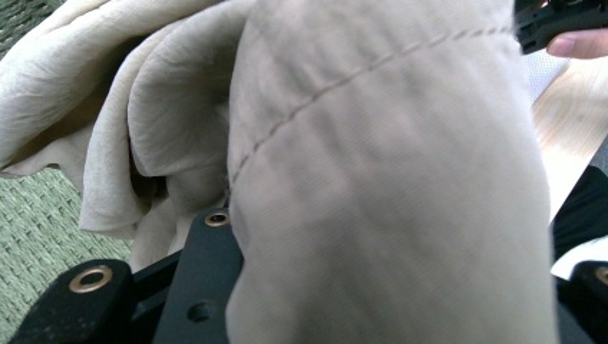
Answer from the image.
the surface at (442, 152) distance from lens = 5.3cm
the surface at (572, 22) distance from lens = 27.1cm
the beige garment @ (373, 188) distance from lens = 5.3cm
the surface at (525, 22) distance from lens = 28.4cm
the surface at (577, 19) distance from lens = 26.9cm
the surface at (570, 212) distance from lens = 39.2cm
